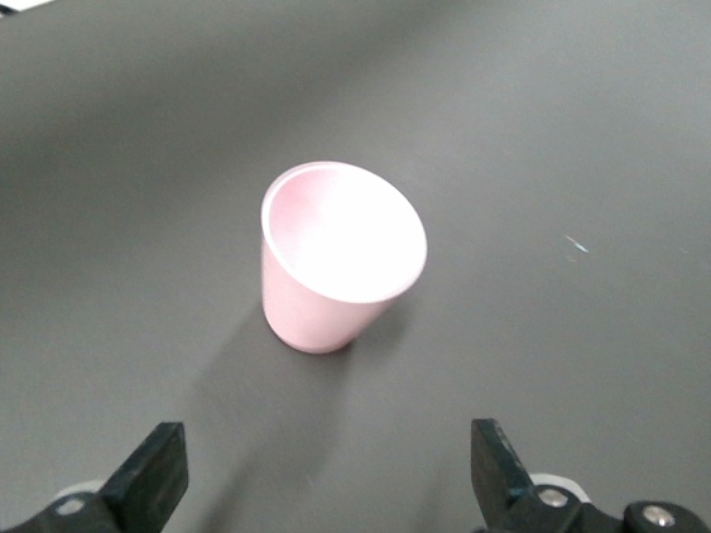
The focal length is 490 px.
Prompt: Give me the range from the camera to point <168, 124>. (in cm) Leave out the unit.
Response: 34

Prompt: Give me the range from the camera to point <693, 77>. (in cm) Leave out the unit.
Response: 61

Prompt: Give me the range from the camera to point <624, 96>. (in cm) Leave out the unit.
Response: 53

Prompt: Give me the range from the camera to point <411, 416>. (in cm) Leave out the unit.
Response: 27

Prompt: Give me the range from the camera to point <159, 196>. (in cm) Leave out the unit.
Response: 30

